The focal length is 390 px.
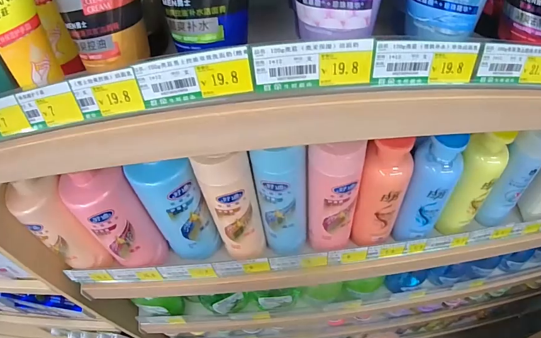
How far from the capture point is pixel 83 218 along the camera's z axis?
0.41 m

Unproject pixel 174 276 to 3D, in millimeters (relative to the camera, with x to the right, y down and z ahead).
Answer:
(-140, 150, 524)

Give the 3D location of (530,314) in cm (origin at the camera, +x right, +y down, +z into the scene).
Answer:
(95.3, 53.8, 111.2)

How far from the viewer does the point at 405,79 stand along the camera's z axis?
0.850 ft

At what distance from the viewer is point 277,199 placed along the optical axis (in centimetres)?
42.9

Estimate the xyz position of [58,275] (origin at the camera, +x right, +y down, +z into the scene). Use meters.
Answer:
(-0.331, 0.156, 0.515)

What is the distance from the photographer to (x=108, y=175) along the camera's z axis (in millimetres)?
408

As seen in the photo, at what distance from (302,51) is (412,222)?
32.5cm

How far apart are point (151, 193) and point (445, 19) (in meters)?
0.34

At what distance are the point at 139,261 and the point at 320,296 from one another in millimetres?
363

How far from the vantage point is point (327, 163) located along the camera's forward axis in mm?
378

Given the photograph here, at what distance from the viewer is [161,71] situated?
24.7 centimetres

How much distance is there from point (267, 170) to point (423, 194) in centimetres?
19.0

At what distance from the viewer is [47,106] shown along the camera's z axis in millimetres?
258

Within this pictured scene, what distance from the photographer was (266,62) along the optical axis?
0.810 feet

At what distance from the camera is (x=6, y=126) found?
0.27m

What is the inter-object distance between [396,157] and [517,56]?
187 mm
